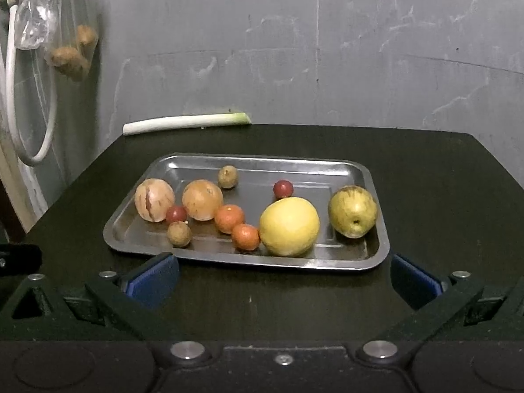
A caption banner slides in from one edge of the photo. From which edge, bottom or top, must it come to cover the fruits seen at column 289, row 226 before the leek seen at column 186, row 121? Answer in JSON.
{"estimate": "bottom"}
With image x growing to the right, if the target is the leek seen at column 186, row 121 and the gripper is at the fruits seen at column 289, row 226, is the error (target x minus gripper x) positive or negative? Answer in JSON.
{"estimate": "negative"}
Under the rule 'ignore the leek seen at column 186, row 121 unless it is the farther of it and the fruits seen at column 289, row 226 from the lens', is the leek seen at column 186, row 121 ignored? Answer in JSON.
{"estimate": "no"}
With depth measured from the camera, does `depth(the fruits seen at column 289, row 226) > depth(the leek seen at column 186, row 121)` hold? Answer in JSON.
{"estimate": "no"}
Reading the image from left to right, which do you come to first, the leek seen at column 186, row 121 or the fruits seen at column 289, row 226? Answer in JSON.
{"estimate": "the leek"}
